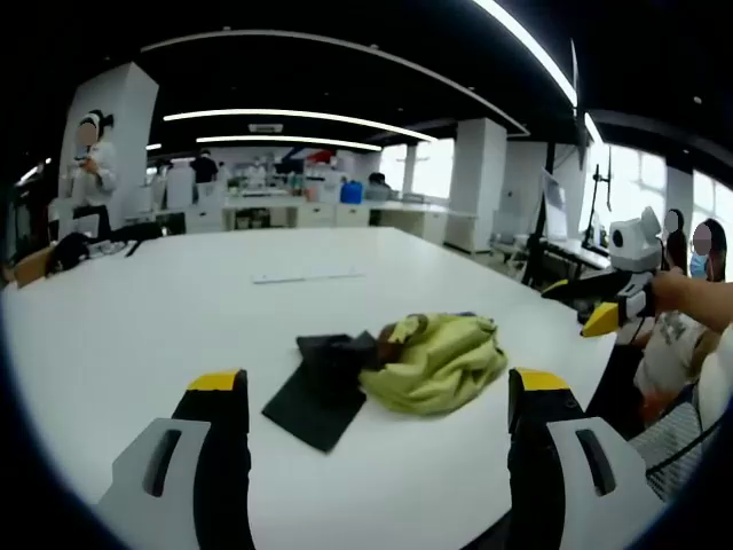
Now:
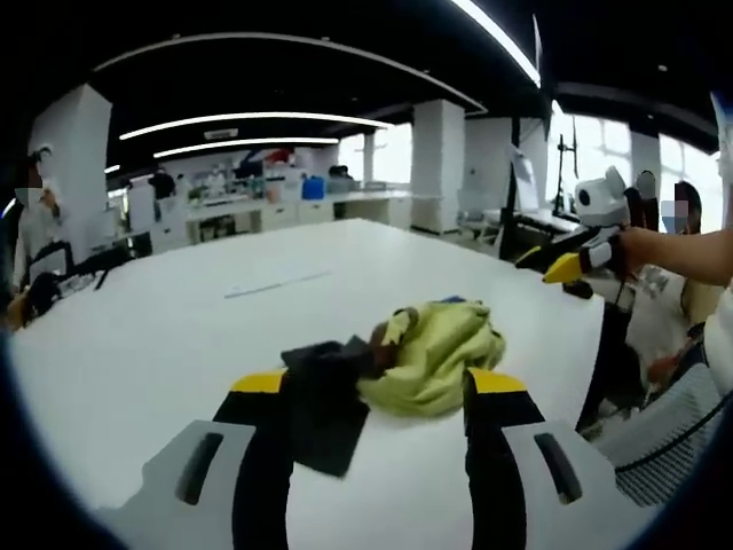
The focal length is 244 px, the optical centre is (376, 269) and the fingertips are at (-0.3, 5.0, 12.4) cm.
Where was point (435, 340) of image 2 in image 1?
[437, 346]
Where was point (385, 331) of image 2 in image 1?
[393, 330]
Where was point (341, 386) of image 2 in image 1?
[347, 374]
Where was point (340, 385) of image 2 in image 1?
[346, 373]
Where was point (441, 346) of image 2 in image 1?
[442, 352]
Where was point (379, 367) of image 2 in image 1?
[382, 361]
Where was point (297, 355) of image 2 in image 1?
[311, 342]
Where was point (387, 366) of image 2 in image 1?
[389, 361]
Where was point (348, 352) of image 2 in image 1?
[357, 344]
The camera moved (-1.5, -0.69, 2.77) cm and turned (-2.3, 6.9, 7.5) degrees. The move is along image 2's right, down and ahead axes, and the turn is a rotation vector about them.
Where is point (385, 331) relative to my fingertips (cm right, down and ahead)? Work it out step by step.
Same point in image 1: (393, 330)
Lens distortion: small
With the camera's turn undone = (393, 330) rotated by (2.3, -6.9, -7.5) degrees = (371, 319)
Parallax in x = 371 - 385 = -14 px
Pixels from centre = 371 - 376 = -5 px
Depth = (focal length · move right - pixels from centre · move ahead) / parallax = (244 · (-1.5) - (-5) · 2.77) / (-14) = (-366 - (-13.85)) / (-14) = -352.15 / (-14) = 25.2 cm
Right of the camera ≈ 0.9 cm
Down from the camera ≈ 6.6 cm
Offset = (right, down, depth) - fingertips = (0.9, 6.6, 25.2) - (-0.3, 5.0, 12.4) = (1.2, 1.6, 12.8) cm
Between the fingers? no
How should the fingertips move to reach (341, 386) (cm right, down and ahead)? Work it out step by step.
Same point in image 1: (347, 374)
Lens distortion: too large to triangulate
Depth ≈ 24.0 cm
Right of the camera ≈ -3.8 cm
Down from the camera ≈ 12.7 cm
Offset = (right, down, depth) - fingertips = (-3.8, 12.7, 24.0) - (-0.3, 5.0, 12.4) = (-3.5, 7.7, 11.6) cm
Between the fingers? no
